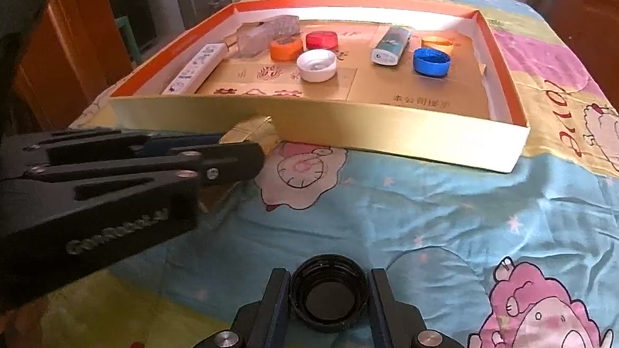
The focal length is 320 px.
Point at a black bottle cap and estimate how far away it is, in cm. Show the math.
Pixel: (329, 288)
Endpoints: (329, 254), (329, 332)
Apparent size = 332 - 254 = 78 px
Actual size: about 3.1 cm
Distance from the camera = focal length * actual size / apparent size = 320 * 3.1 / 78 = 12.7 cm
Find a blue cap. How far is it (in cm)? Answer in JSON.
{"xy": [427, 61], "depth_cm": 24.3}
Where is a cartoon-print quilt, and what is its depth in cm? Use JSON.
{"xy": [557, 257], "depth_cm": 12.9}
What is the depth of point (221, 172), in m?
0.14
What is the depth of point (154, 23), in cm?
226.8
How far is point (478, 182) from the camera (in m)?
0.16
